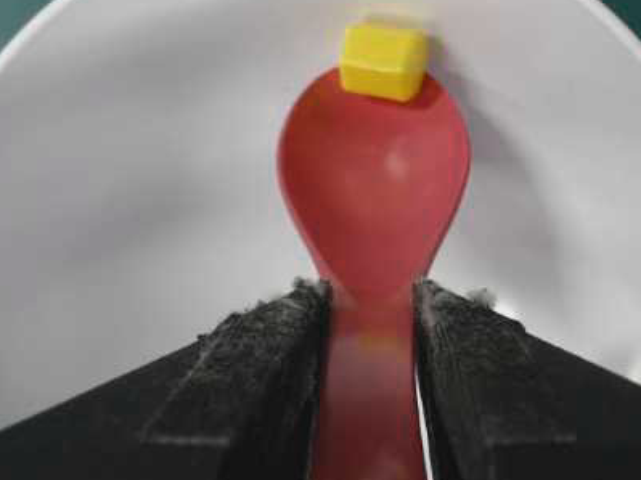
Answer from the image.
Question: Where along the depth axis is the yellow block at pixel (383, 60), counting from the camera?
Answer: 20.1 cm

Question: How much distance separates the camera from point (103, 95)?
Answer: 22.2 cm

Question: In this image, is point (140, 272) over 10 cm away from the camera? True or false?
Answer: True

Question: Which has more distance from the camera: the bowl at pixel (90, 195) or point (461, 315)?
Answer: The bowl at pixel (90, 195)

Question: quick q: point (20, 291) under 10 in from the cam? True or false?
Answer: True

